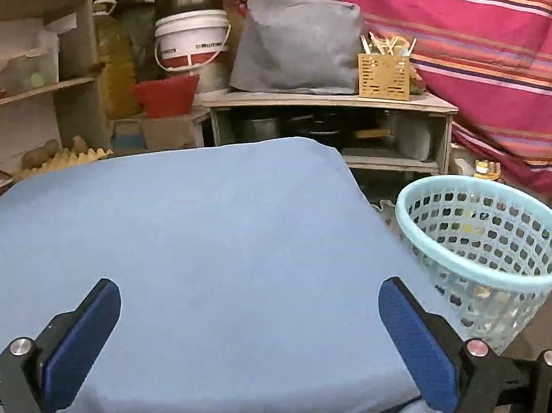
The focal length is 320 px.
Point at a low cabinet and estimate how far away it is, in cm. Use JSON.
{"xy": [328, 125], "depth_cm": 99.1}
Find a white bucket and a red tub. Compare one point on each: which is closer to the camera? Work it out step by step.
White bucket: at (193, 43), depth ~ 107.5 cm
Red tub: at (165, 97), depth ~ 96.8 cm
Comparison: 96.8 < 107.5
Answer: red tub
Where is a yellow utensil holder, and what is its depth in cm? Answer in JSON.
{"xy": [384, 76], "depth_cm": 79.3}
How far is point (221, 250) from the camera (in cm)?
33.2
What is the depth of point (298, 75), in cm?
95.4
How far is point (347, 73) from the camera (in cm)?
87.7
